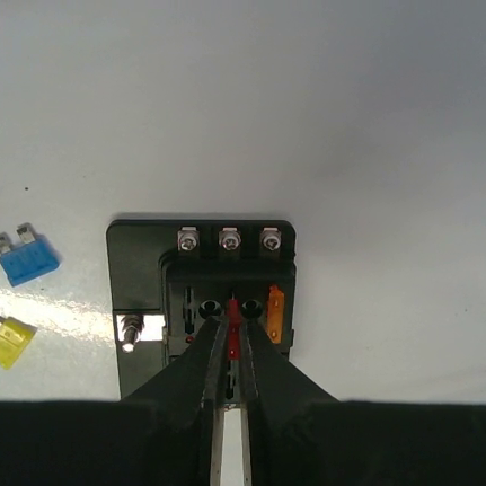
<question>The black fuse box seen at <143, 271>: how far in front of the fingers, along the direction the hand points? A rough figure will do.</question>
<answer>27 millimeters.</answer>
<question>How much reach is still needed along the approach axis to get level with the orange fuse seen at <274, 314>? A rough figure will do.</question>
<answer>9 millimeters.</answer>
<question>How far should the hand move laterally to line up with the orange fuse seen at <274, 314>? A rough figure will do.</question>
<answer>Right: 18 millimeters.</answer>
<question>Sideways distance, fingertips to the black fuse box seen at <143, 271>? A rough figure will do.</question>
<answer>Left: 31 millimeters.</answer>
